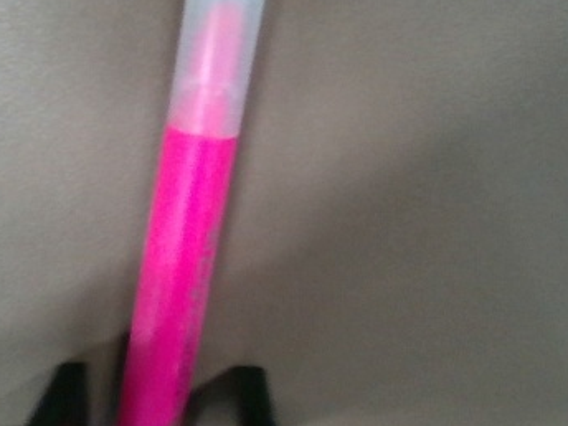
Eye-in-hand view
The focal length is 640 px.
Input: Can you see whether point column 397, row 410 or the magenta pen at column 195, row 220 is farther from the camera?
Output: Point column 397, row 410 is the farther one.
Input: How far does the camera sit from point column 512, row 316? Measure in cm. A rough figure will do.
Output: Point column 512, row 316 sits about 16 centimetres away.
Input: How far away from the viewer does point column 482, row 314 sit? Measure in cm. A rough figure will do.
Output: About 16 centimetres from the camera.
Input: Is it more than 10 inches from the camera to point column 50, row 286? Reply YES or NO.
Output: NO.
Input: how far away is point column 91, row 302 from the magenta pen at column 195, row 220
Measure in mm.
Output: roughly 36 millimetres
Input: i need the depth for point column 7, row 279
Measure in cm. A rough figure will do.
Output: Close to 14 centimetres.
